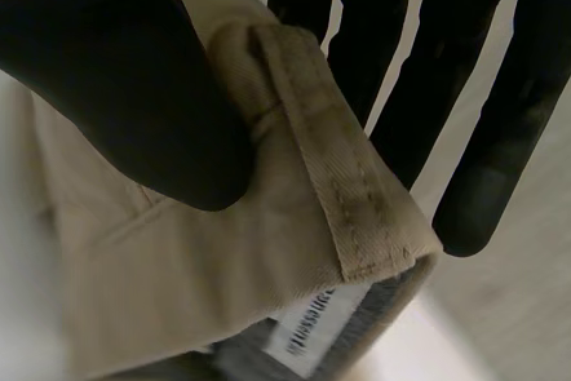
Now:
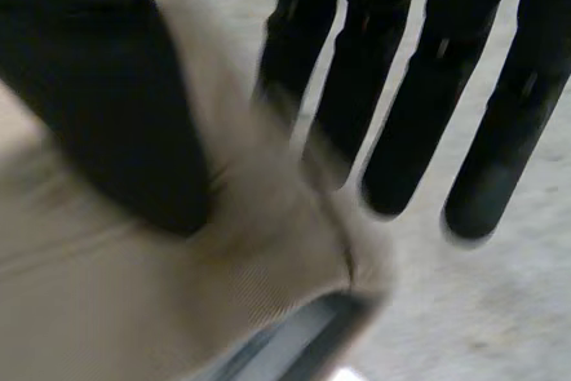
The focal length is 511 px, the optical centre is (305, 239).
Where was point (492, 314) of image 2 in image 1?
out of view
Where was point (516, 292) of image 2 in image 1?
out of view
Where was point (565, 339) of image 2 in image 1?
out of view
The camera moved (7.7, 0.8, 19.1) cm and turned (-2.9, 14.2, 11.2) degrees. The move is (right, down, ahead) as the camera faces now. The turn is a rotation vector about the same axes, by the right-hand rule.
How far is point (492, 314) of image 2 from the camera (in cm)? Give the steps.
Match in image 1: out of view, so can't triangulate
Depth by eye ~ 49.2 cm
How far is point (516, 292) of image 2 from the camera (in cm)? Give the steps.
Match in image 1: out of view, so can't triangulate
Depth by eye ~ 48.4 cm
